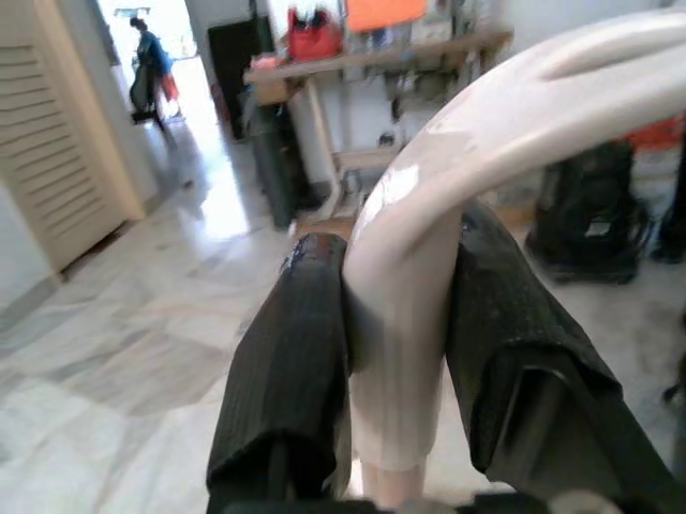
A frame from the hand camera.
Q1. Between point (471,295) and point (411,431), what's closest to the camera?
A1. Point (471,295)

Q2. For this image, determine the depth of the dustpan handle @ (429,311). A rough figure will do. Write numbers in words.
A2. Seven centimetres

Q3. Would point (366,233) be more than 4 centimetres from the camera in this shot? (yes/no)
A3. Yes

